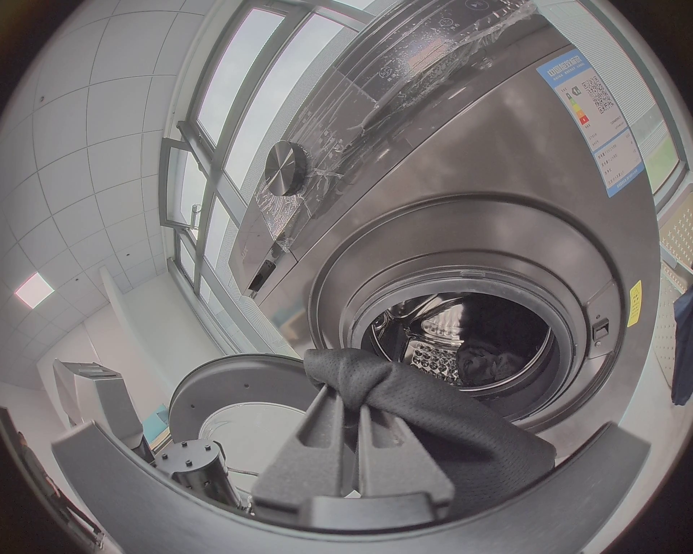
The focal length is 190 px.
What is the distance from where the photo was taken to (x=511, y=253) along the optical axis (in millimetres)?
127

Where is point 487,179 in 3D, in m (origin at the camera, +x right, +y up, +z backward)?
(0.101, 0.070, -0.105)

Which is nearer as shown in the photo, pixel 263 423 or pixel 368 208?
pixel 368 208

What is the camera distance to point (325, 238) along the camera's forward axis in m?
0.201

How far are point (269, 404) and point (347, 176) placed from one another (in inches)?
14.24

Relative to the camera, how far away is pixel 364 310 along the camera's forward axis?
0.233 meters

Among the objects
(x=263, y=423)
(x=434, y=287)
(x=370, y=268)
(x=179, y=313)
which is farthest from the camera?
(x=179, y=313)

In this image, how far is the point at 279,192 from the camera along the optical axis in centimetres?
18.0

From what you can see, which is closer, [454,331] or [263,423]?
[263,423]

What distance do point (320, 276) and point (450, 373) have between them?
1.585ft

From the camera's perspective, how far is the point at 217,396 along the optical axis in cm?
25.6

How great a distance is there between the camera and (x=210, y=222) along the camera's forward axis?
5.920 ft

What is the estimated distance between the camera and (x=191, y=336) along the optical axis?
273.5 cm

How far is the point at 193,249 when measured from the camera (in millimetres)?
2313

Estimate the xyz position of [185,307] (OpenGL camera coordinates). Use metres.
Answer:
(-3.037, -0.582, -2.837)

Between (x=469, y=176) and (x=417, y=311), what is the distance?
1.591 ft

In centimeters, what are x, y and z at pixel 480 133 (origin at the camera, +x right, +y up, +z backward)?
(9.2, 9.8, -9.1)

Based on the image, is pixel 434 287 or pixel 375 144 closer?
pixel 375 144

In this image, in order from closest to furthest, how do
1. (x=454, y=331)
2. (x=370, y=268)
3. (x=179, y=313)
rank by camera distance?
(x=370, y=268) < (x=454, y=331) < (x=179, y=313)

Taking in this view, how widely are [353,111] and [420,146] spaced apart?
62mm

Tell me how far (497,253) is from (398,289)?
103 millimetres

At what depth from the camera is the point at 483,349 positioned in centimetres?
39.0

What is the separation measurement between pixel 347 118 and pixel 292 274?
0.200 meters
